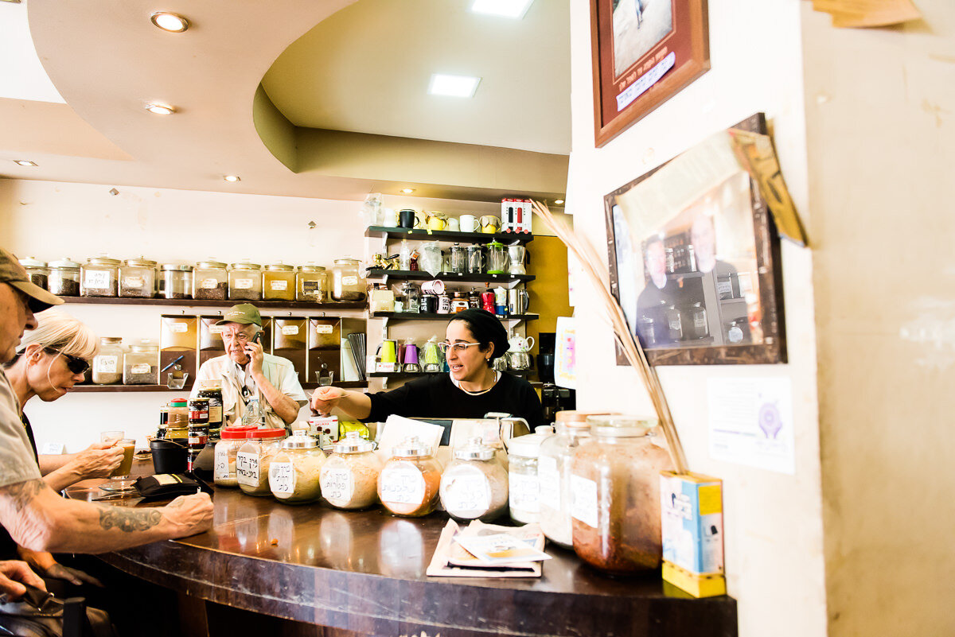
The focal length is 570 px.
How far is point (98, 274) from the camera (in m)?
4.027
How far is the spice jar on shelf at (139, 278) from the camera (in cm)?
410.5
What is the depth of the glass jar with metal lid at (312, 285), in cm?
439.8
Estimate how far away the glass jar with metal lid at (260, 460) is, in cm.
166.4
